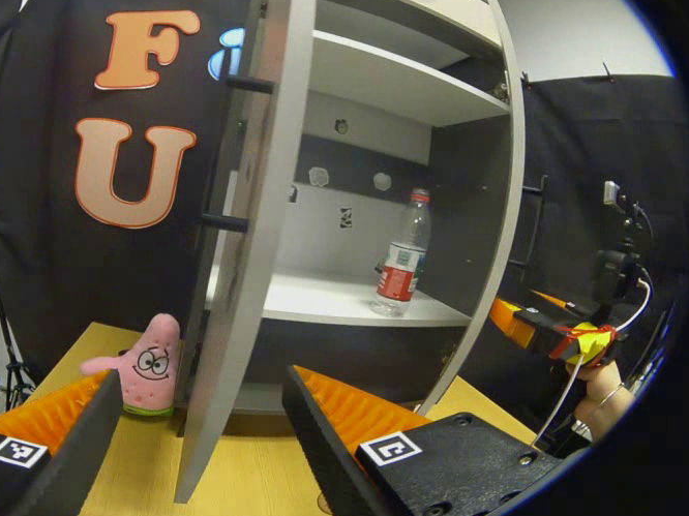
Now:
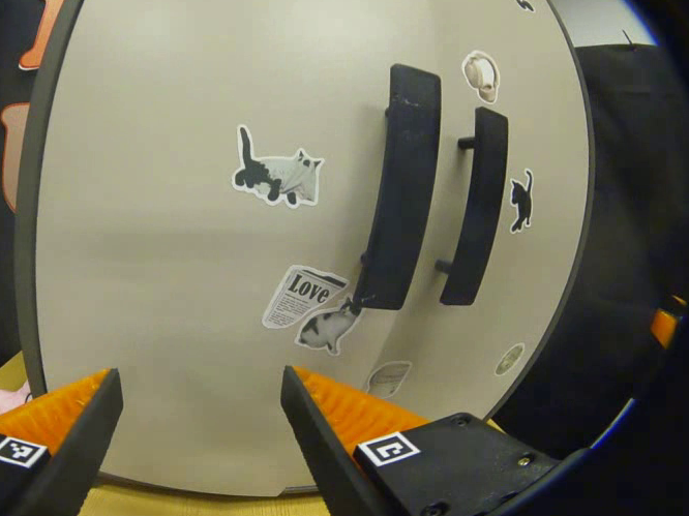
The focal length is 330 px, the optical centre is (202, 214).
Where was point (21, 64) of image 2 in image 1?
[96, 83]
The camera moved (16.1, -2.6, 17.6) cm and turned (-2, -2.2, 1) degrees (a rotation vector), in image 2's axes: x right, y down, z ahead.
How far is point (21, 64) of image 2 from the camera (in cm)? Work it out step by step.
In image 1: (96, 83)
Lens distortion: too large to triangulate
Estimated depth ≈ 64.0 cm
